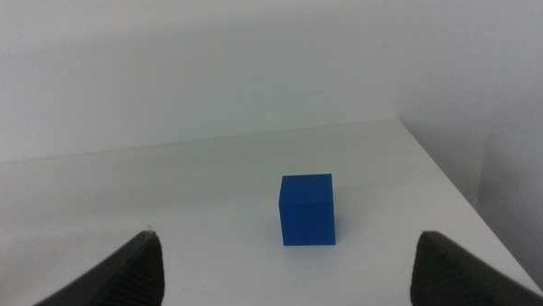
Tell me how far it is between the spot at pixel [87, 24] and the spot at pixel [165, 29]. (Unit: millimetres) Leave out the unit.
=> 105
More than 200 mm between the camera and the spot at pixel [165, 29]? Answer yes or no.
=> Yes
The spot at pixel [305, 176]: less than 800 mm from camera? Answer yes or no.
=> Yes
